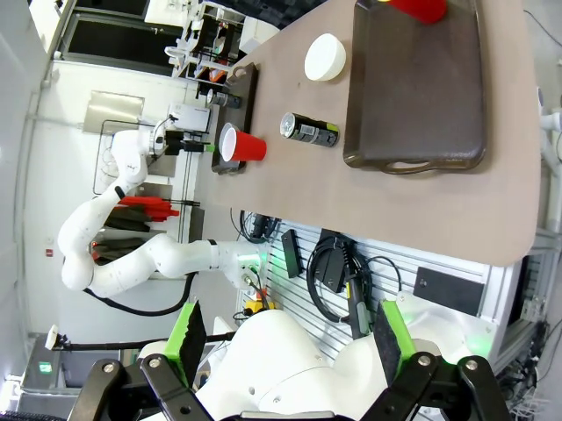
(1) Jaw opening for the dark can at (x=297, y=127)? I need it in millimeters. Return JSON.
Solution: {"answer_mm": 48}
